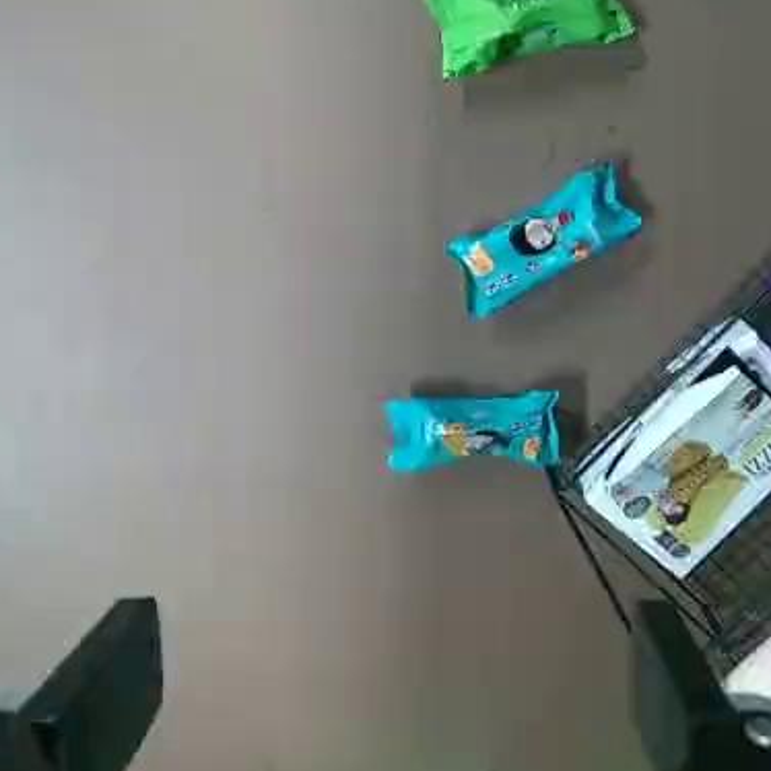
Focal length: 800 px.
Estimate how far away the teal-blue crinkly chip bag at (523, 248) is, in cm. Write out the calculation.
Real size ≈ 11.4 cm
Edges: (466, 279), (618, 199)
Size in the image = √((618 − 466)² + (279 − 199)²) = 172 px
Distance = focal length × real size / size in the image = 800 × 11.4 / 172 = 53.0 cm
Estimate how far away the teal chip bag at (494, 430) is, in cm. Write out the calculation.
Real size ≈ 11.4 cm
Edges: (393, 435), (556, 427)
Size in the image = √((556 − 393)² + (435 − 427)²) = 163 px
Distance = focal length × real size / size in the image = 800 × 11.4 / 163 = 56.0 cm
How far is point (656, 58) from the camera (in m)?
0.54
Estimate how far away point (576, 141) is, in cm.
54.9
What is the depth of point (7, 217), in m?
0.56
